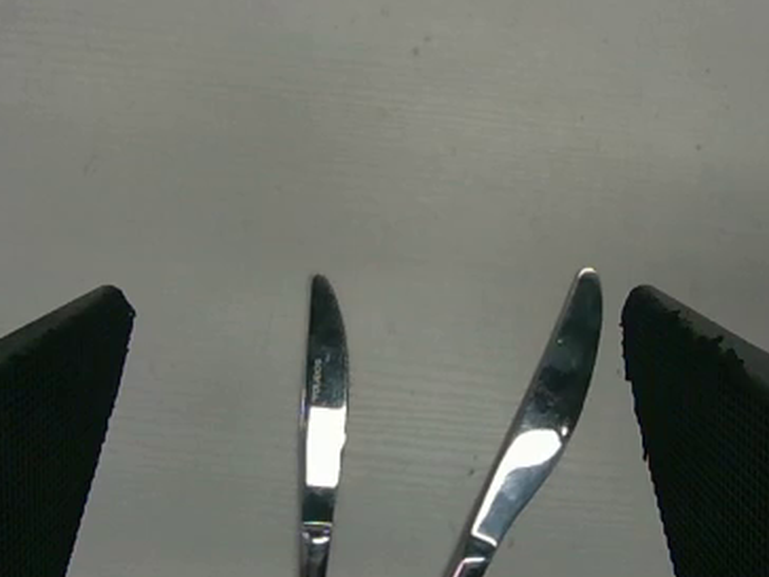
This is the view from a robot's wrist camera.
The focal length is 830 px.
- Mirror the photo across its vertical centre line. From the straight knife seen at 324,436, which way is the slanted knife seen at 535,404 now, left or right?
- Left.
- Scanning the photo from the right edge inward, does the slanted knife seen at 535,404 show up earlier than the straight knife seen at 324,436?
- Yes.
